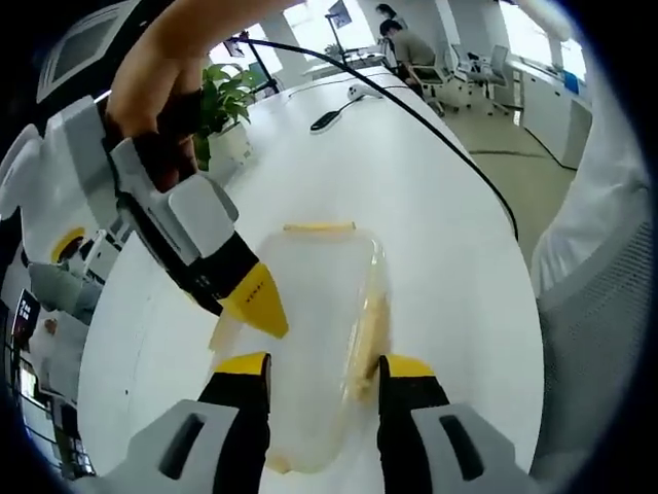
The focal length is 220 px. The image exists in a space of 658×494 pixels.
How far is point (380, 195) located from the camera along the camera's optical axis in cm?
27.6

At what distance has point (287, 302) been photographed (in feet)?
0.74

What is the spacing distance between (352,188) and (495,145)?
2.05 m

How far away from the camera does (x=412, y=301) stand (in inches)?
7.26

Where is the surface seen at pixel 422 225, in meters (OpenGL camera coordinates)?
(0.108, 0.033, -0.227)

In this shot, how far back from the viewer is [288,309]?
0.22 meters

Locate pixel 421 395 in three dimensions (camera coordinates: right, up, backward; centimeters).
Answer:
(3.5, -5.2, -6.3)

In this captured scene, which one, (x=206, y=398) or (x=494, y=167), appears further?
(x=494, y=167)

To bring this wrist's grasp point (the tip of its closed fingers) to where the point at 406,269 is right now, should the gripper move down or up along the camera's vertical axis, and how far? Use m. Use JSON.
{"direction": "up", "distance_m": 0.037}

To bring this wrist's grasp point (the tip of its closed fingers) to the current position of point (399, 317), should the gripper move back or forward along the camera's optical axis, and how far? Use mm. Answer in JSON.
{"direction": "forward", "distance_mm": 56}

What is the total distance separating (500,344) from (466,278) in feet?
0.24

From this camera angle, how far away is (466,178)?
244mm

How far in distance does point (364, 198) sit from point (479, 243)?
160 millimetres

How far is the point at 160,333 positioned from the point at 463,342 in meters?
0.42

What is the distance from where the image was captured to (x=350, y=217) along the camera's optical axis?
0.27 meters

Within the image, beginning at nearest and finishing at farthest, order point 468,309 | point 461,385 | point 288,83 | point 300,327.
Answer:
point 461,385
point 468,309
point 300,327
point 288,83

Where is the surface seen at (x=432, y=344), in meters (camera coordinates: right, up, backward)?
(0.089, -0.075, -0.156)

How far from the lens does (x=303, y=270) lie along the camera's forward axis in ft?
0.81

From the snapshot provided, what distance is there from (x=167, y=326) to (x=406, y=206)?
15.86 inches

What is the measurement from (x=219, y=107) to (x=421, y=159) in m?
0.47

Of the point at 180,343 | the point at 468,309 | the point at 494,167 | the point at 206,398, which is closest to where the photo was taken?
the point at 206,398

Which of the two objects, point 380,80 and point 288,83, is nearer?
point 380,80

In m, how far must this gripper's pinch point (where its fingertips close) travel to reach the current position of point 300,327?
0.09

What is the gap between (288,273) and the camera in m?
0.25

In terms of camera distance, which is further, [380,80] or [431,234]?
[380,80]

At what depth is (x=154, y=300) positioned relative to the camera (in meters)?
0.33

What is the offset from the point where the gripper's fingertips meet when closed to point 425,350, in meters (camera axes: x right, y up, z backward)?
(0.085, -0.029, -0.031)
